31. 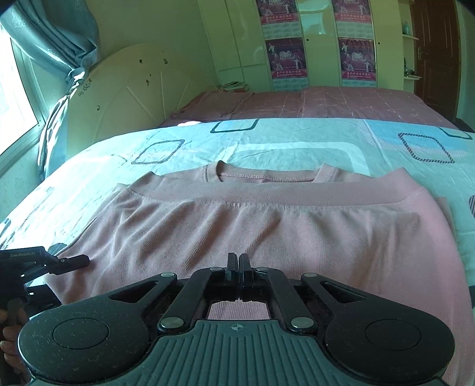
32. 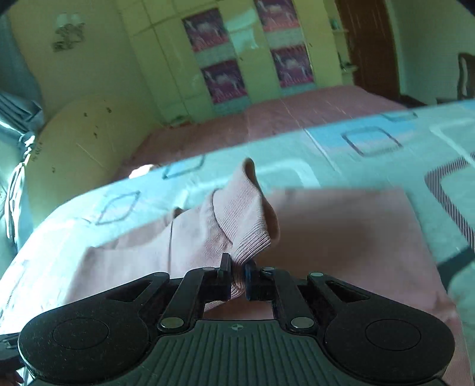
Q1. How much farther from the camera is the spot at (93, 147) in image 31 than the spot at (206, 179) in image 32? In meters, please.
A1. 0.199 m

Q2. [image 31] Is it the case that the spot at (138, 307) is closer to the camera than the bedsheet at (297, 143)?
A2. yes

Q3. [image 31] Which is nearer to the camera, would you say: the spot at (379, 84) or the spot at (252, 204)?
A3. the spot at (252, 204)

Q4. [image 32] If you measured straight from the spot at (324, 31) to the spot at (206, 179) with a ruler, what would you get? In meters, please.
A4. around 2.353 m

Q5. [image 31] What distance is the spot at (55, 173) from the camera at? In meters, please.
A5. around 0.550 m

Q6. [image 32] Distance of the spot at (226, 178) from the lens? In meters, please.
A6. around 0.418 m

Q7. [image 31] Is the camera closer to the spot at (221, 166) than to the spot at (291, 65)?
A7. yes

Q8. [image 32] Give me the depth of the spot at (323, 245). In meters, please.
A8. around 0.234 m

